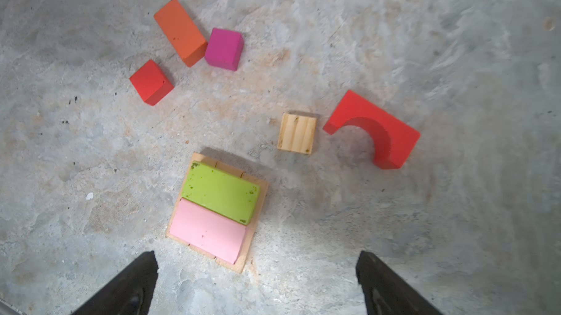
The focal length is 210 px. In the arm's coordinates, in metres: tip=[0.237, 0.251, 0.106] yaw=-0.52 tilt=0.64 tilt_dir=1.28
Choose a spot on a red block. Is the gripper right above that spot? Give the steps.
Red block: pixel (394, 136)
Where the gripper would land: (271, 222)
Error right in the picture: about 0.095 m
Error up in the picture: about 0.065 m
Picture right, in the arm's axes = (cos(yaw), sin(yaw)) = (cos(-0.52), sin(-0.52)) = (0.868, -0.497)
Picture up, in the arm's axes = (-sin(yaw), cos(yaw)) = (0.497, 0.868)
Move = error right * picture right + error up * picture up = 0.095 * (0.868, -0.497) + 0.065 * (0.497, 0.868) = (0.115, 0.009) m
Goal = tip + move = (0.237, 0.251) + (0.115, 0.009) = (0.352, 0.260) m
Length of the move = sqrt(0.115^2 + 0.009^2) = 0.115 m
Lined up (within 0.02 m)? 0.115 >= 0.02, so no
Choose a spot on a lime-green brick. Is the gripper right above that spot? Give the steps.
Lime-green brick: pixel (226, 194)
Where the gripper would land: (271, 222)
Error right in the picture: about -0.033 m
Error up in the picture: about 0.025 m
Picture right, in the arm's axes = (cos(yaw), sin(yaw)) = (cos(-0.52), sin(-0.52)) = (0.868, -0.497)
Picture up, in the arm's axes = (-sin(yaw), cos(yaw)) = (0.497, 0.868)
Move = error right * picture right + error up * picture up = -0.033 * (0.868, -0.497) + 0.025 * (0.497, 0.868) = (-0.016, 0.038) m
Goal = tip + move = (0.237, 0.251) + (-0.016, 0.038) = (0.221, 0.289) m
Length of the move = sqrt((-0.016)^2 + 0.038^2) = 0.041 m
Lined up (within 0.02 m)? 0.041 >= 0.02, so no
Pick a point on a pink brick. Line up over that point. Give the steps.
Pink brick: pixel (226, 43)
Where the gripper would land: (271, 222)
Error right in the picture: about -0.039 m
Error up in the picture: about 0.156 m
Picture right, in the arm's axes = (cos(yaw), sin(yaw)) = (cos(-0.52), sin(-0.52)) = (0.868, -0.497)
Picture up, in the arm's axes = (-sin(yaw), cos(yaw)) = (0.497, 0.868)
Move = error right * picture right + error up * picture up = -0.039 * (0.868, -0.497) + 0.156 * (0.497, 0.868) = (0.044, 0.155) m
Goal = tip + move = (0.237, 0.251) + (0.044, 0.155) = (0.281, 0.406) m
Length of the move = sqrt(0.044^2 + 0.155^2) = 0.161 m
Lined up to begin with (within 0.02 m)? 0.161 >= 0.02, so no
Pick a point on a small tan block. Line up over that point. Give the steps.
Small tan block: pixel (297, 126)
Where the gripper would land: (271, 222)
Error right in the picture: about 0.026 m
Error up in the picture: about 0.078 m
Picture right, in the arm's axes = (cos(yaw), sin(yaw)) = (cos(-0.52), sin(-0.52)) = (0.868, -0.497)
Picture up, in the arm's axes = (-sin(yaw), cos(yaw)) = (0.497, 0.868)
Move = error right * picture right + error up * picture up = 0.026 * (0.868, -0.497) + 0.078 * (0.497, 0.868) = (0.061, 0.055) m
Goal = tip + move = (0.237, 0.251) + (0.061, 0.055) = (0.298, 0.306) m
Length of the move = sqrt(0.061^2 + 0.055^2) = 0.082 m
Lined up to begin with (within 0.02 m)? 0.082 >= 0.02, so no
